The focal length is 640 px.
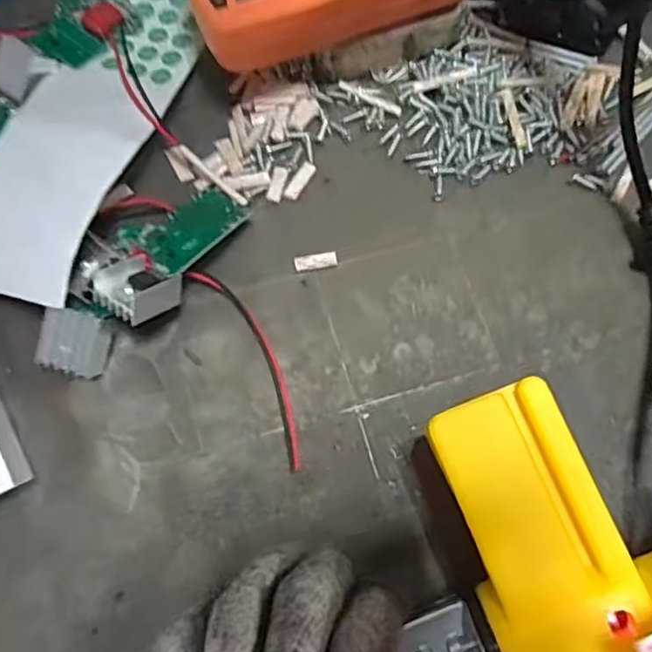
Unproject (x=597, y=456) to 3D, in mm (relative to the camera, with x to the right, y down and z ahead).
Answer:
(117, 56, 274)

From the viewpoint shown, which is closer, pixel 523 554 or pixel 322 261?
pixel 523 554

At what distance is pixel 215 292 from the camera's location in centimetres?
29.4

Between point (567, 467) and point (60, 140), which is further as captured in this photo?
point (60, 140)

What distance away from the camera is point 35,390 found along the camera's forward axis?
0.28m

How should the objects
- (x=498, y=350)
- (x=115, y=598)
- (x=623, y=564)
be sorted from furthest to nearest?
(x=498, y=350), (x=115, y=598), (x=623, y=564)

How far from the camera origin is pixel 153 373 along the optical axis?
0.29 meters

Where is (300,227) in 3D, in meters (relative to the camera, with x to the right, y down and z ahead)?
(-0.012, -0.047, 0.305)

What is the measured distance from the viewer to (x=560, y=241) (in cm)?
30.3

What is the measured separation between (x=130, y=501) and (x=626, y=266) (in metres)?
0.25

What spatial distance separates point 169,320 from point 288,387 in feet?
0.21

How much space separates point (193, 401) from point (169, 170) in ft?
0.38

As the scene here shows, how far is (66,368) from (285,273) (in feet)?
0.33

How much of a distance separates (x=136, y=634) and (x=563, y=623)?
0.16 metres

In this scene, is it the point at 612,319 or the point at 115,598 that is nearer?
the point at 115,598

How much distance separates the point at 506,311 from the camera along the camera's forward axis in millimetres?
295

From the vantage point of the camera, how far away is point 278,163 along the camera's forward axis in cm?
31.2

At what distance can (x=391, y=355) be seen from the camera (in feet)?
0.95

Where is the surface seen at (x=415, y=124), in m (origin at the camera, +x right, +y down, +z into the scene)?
(0.045, -0.103, 0.318)

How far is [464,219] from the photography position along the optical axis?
0.31m

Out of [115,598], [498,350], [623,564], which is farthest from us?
[498,350]

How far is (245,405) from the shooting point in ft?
0.93

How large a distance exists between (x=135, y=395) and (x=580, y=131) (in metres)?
0.25
